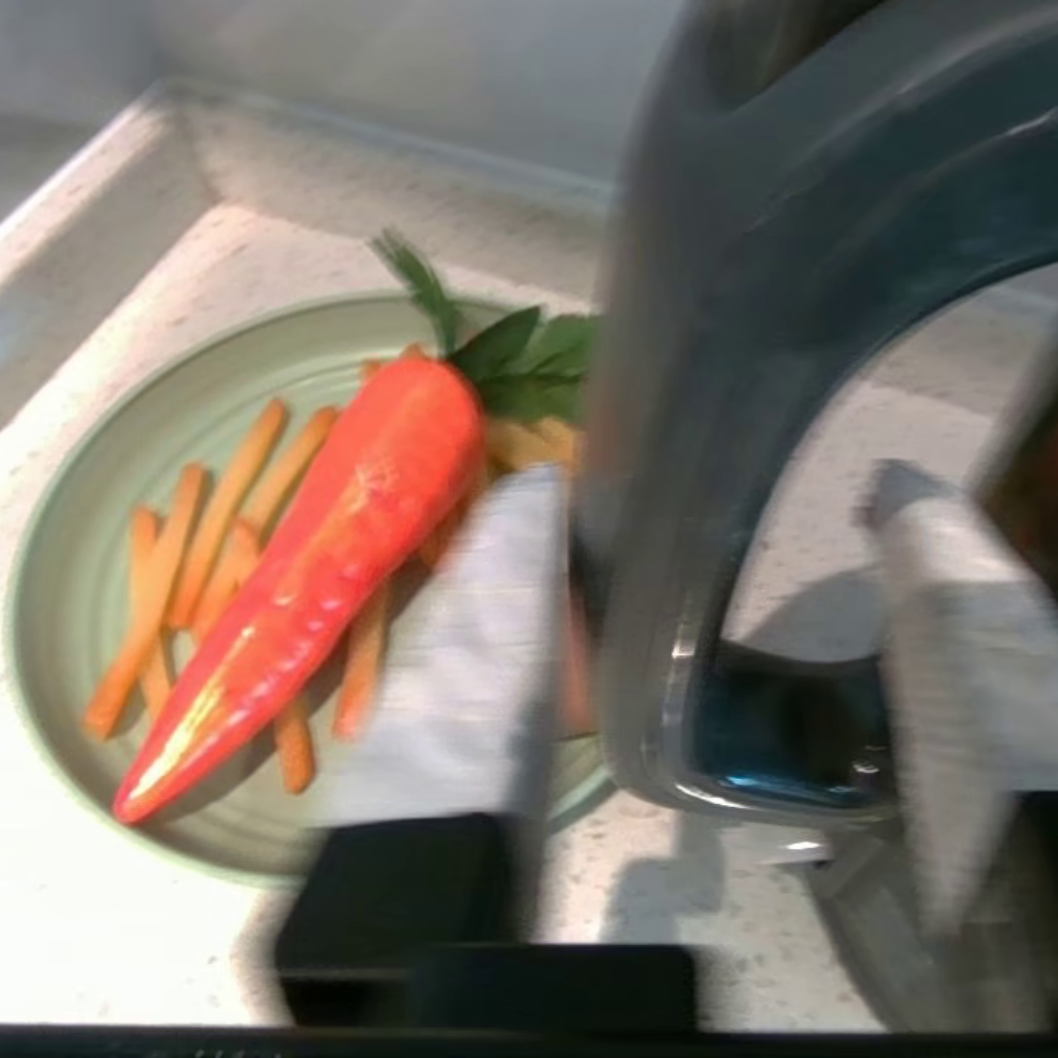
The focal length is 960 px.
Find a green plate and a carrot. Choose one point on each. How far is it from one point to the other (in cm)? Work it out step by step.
Green plate: at (293, 354), depth ≈ 33.1 cm
Carrot: at (391, 468), depth ≈ 26.7 cm
Difference across the image ≈ 6.8 cm
Depth difference = 33.1 - 26.7 = 6.4 cm
Straight-line distance = √(difference across the image² + depth difference²) = √(6.8² + 6.4²) = 9.3 cm
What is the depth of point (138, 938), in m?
0.24
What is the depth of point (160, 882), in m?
0.25
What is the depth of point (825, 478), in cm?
32.1
